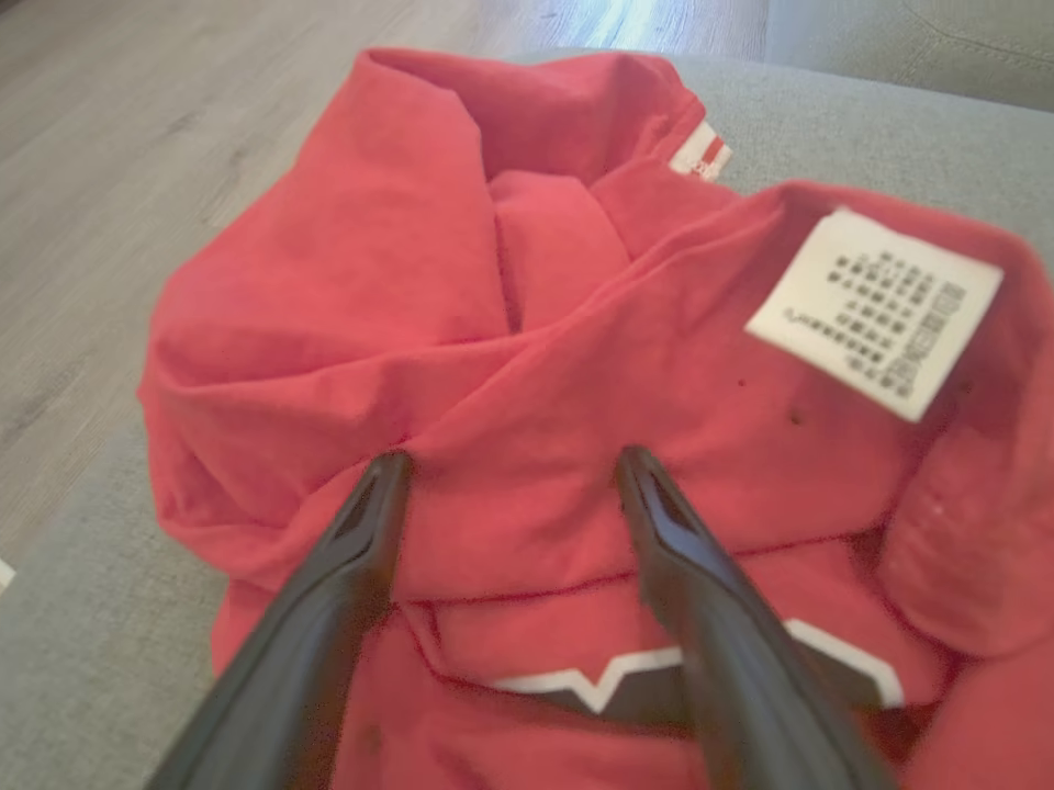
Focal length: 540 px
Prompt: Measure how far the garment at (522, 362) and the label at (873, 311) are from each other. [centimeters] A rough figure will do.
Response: They're about 5 cm apart.

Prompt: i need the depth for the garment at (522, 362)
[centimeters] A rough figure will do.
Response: Its depth is about 9 cm.

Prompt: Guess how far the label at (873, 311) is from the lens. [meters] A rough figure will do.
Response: Estimated at 0.07 m.

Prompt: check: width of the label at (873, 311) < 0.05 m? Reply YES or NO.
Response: YES

